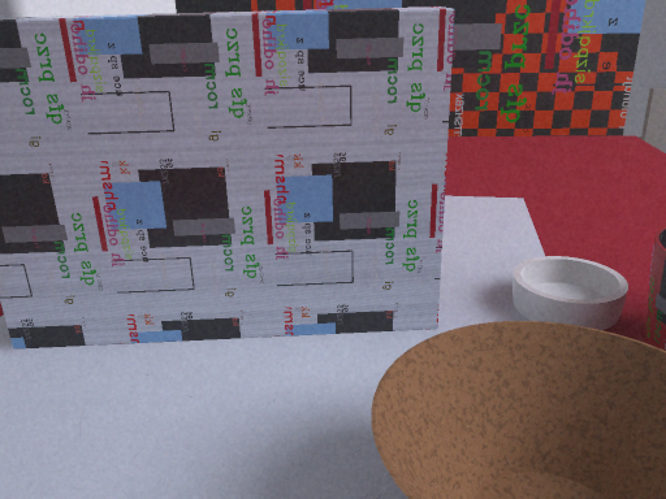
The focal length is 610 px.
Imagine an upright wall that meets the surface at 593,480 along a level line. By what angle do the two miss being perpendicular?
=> about 55°
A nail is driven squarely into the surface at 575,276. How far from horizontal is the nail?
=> about 6°
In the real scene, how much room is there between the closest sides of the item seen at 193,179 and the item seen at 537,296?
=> about 50 mm
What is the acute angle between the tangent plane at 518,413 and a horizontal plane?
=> about 55°
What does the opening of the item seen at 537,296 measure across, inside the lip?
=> about 55 mm
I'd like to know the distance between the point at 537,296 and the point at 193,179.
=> about 198 mm
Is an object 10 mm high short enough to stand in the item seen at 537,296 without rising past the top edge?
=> yep
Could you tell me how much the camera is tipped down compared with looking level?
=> about 23°
